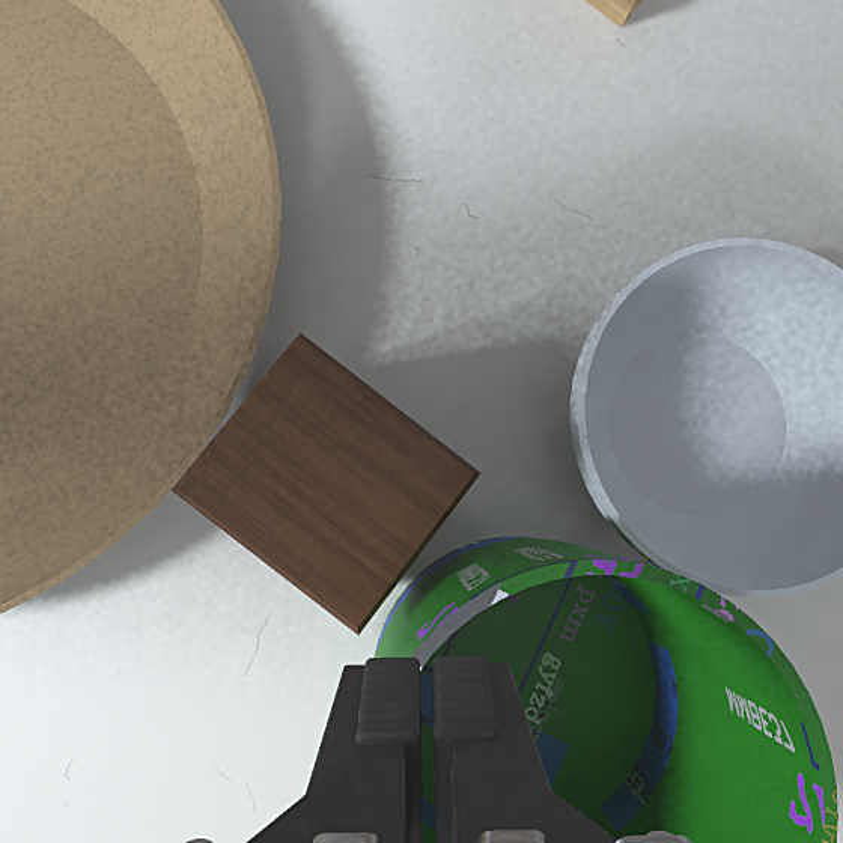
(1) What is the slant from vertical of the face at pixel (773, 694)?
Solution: 0°
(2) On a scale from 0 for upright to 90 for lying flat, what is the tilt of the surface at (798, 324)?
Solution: 36°
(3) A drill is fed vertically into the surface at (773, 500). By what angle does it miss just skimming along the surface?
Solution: 51°
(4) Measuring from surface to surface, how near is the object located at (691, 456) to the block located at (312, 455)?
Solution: 1.3 in
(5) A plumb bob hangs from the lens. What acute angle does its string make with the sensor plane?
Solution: 84°
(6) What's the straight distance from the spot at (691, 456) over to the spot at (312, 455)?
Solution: 5.4 in
